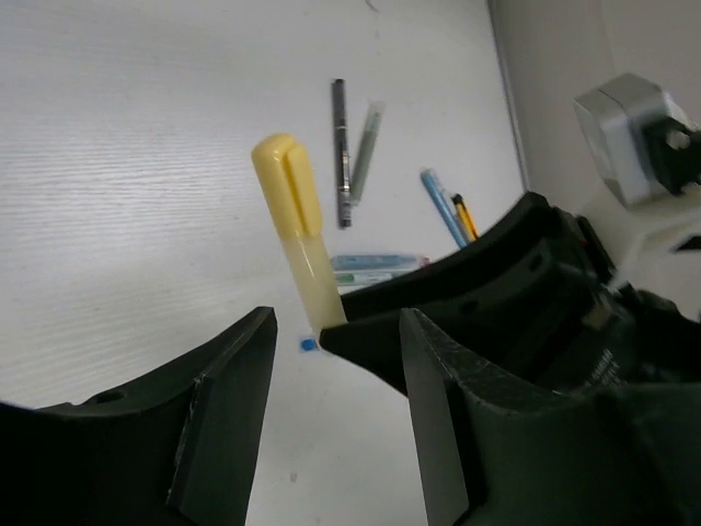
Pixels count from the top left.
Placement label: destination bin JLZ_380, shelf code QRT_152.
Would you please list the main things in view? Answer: Pens or markers, black gripper fingers, a white surface
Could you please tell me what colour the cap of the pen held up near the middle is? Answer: The cap is yellow.
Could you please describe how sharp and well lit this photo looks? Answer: The photo is slightly soft and rather dim, with muted light on the table.
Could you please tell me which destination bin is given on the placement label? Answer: JLZ_380
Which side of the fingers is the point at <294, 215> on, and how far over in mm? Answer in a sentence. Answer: The side-to-side move that centers the gripper on the point at <294, 215> is 21 millimetres left.
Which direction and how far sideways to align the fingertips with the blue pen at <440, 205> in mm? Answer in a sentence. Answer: To line the gripper up with the blue pen at <440, 205>, it needs to move 106 millimetres right.
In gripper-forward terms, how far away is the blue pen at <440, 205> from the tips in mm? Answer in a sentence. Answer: The along-axis distance from the fingertips to the blue pen at <440, 205> works out to 282 millimetres.
